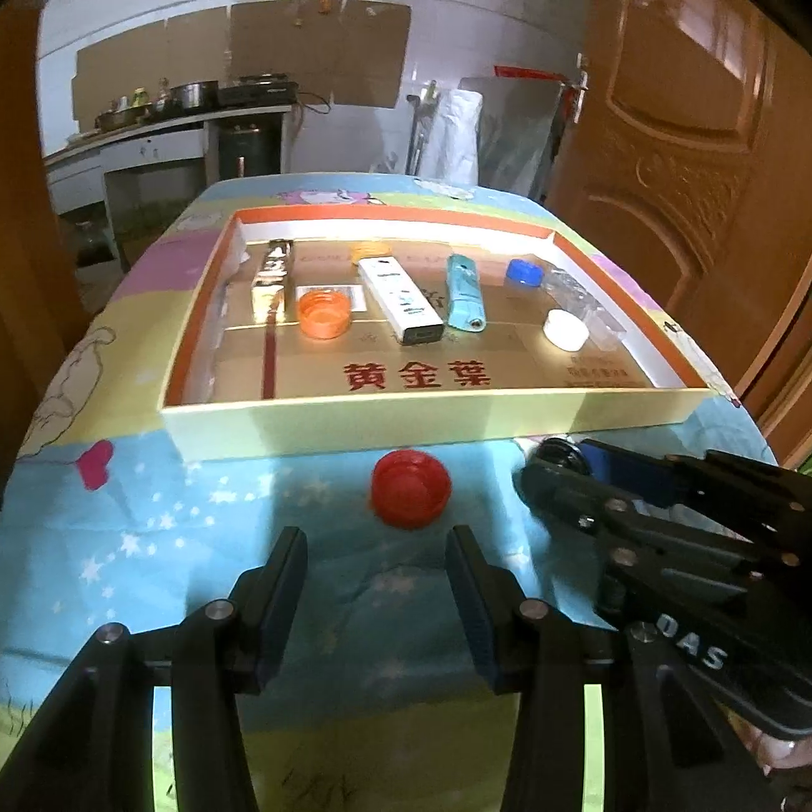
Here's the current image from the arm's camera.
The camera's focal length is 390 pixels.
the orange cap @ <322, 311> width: 1.1 in
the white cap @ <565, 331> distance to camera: 8.5 in
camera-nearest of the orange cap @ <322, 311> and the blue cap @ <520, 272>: the orange cap
